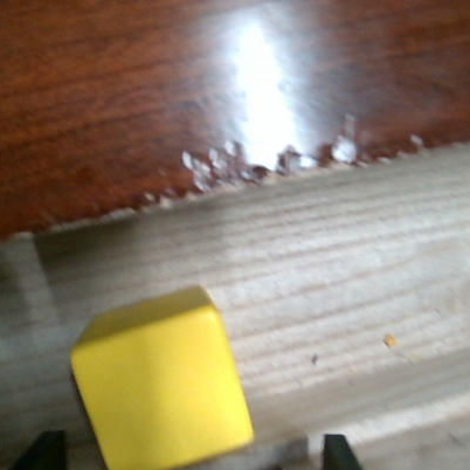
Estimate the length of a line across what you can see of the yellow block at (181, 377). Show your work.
True span ~ 4.6 cm
Edge pixels: (85, 407), (234, 361)
Span in pixels = sqrt((234 - 85)**2 + (407 - 361)**2) = 156 px
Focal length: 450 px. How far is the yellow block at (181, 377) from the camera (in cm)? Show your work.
Depth = focal length * true span / span in pixels = 450 * 4.6 / 156 = 13.3 cm
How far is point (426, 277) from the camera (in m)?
0.21
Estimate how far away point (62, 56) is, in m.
0.09
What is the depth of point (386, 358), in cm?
21.0
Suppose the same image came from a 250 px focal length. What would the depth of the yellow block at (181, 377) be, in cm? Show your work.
Depth = focal length * true span / span in pixels = 250 * 4.6 / 156 = 7.4 cm
